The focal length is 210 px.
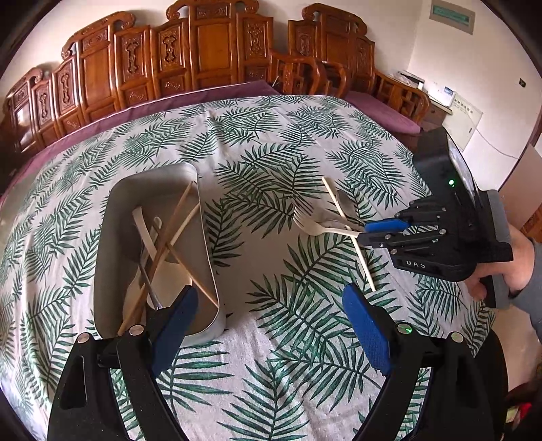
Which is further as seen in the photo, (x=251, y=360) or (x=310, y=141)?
(x=310, y=141)

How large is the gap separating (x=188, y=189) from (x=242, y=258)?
0.126 metres

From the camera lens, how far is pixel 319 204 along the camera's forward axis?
0.960ft

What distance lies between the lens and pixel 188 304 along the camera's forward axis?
0.100 m

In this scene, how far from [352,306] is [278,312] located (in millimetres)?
111

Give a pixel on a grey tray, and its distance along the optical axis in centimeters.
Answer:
(152,190), 25.2 centimeters

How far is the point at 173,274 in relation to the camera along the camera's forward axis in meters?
0.190

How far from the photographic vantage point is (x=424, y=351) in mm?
55

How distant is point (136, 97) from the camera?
80.9cm

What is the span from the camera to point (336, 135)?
433 millimetres

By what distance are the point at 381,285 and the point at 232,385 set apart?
0.199m

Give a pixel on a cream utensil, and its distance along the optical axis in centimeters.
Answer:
(145,230), 21.5 centimeters

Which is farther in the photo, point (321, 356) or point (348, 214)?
point (348, 214)

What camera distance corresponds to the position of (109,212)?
19.5 cm

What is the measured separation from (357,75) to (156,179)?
156.0 cm

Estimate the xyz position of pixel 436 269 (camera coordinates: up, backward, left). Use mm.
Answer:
(-32, -131, -138)

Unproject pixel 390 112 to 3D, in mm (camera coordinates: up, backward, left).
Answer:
(706, -941, -711)

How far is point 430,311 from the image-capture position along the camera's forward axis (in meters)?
0.201

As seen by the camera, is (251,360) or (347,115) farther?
(347,115)
